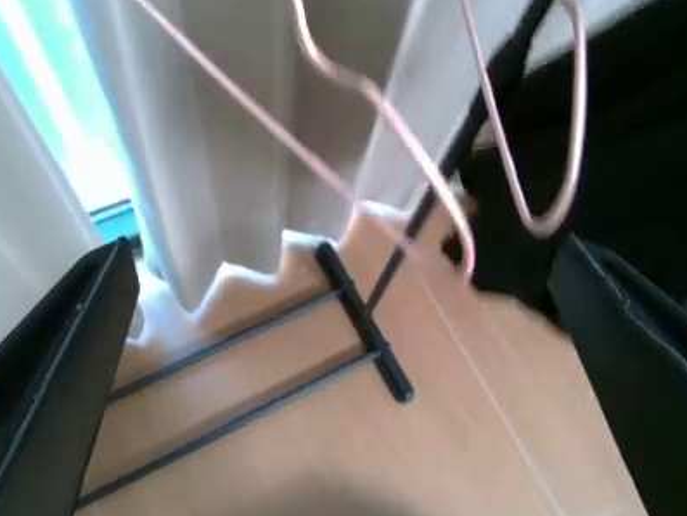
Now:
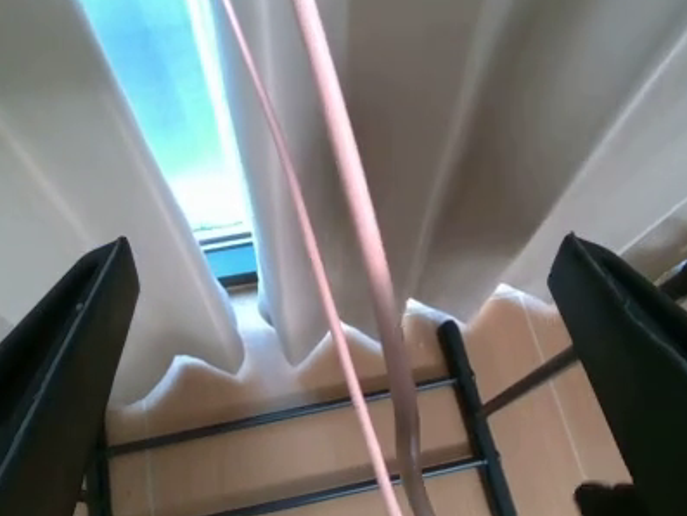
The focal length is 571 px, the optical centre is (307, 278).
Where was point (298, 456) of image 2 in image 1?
[215, 391]
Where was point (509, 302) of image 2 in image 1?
[369, 213]
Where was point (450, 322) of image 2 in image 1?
[325, 243]
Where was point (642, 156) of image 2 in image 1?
[441, 52]
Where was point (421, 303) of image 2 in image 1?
[295, 232]
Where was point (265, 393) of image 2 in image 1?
[170, 345]
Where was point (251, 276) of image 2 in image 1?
[137, 239]
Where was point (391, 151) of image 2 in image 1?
[231, 69]
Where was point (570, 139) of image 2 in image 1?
[376, 38]
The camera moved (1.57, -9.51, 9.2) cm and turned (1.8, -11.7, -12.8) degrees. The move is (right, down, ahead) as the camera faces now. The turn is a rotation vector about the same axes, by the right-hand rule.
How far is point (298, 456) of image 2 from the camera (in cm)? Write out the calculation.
Same point in image 1: (215, 391)
Lens distortion: small
Corrected for the turn = (215, 391) rotated by (-1.8, 11.7, 12.8) degrees = (307, 398)
Shift in y = 398 - 456 = -58 px
Pixels from centre = 398 - 278 = 120 px
Depth = (focal length × move down - pixels from centre × move ahead) / shift = (571 × (-9.51) - 120 × 9.2) / (-58) = (-5430.21 - 1104) / (-58) = -6534.21 / (-58) = 112.7 cm
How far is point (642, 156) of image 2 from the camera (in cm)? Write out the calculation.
Same point in image 1: (441, 52)
Lens distortion: small
Corrected for the turn = (441, 52) rotated by (-1.8, 11.7, 12.8) degrees = (619, 106)
Shift in y = 106 - 156 = -50 px
Pixels from centre = 106 - 278 = -172 px
Depth = (focal length × move down - pixels from centre × move ahead) / shift = (571 × (-9.51) - (-172) × 9.2) / (-50) = (-5430.21 - (-1582.4)) / (-50) = -3847.81 / (-50) = 77.0 cm
